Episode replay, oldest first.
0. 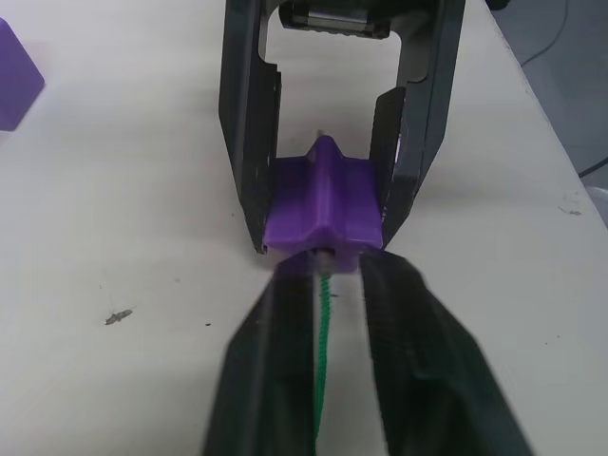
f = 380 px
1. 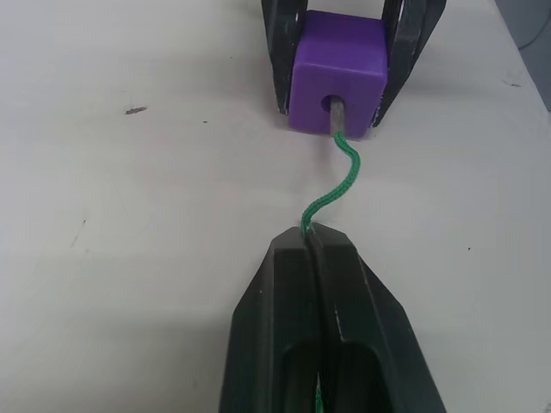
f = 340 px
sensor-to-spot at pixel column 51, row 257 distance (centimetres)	9.4
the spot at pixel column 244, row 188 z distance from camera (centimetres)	10.9
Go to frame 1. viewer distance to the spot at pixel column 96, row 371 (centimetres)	8.0
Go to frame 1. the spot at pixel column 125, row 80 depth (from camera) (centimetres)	13.2
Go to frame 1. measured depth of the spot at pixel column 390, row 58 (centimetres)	10.5
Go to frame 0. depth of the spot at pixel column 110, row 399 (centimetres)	9.5
